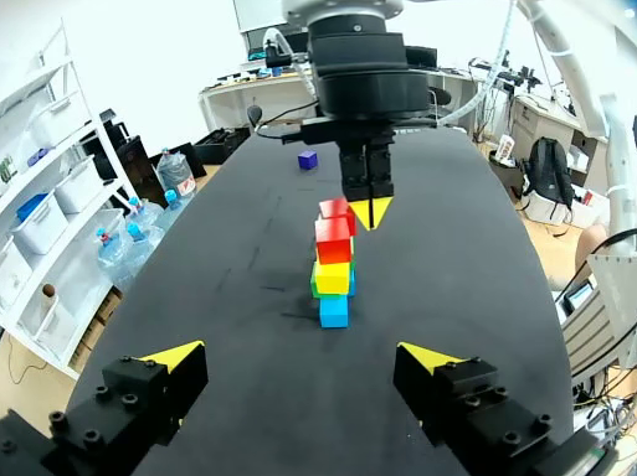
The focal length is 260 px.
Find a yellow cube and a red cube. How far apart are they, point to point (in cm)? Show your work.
Yellow cube: at (332, 277), depth ≈ 24.0 cm
Red cube: at (332, 232), depth ≈ 23.2 cm
Difference in the image plane ≈ 4.1 cm
Depth difference = 24.0 - 23.2 = 0.8 cm
Total distance = sqrt(difference in the image plane^2 + depth difference^2) = sqrt(4.1^2 + 0.8^2) = 4.2 cm
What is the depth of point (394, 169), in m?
0.52
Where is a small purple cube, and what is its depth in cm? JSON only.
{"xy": [307, 159], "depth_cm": 54.1}
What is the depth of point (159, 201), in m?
1.82
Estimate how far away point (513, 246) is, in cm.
32.2
